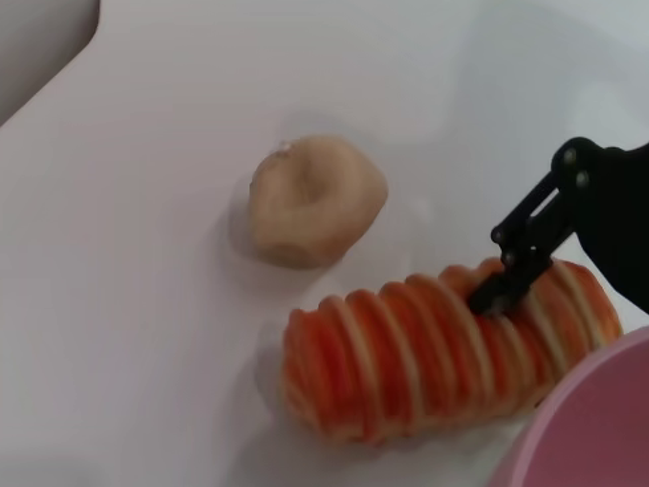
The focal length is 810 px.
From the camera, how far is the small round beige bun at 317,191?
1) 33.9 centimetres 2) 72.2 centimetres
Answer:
1
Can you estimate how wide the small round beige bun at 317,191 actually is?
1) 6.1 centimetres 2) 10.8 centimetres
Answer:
1
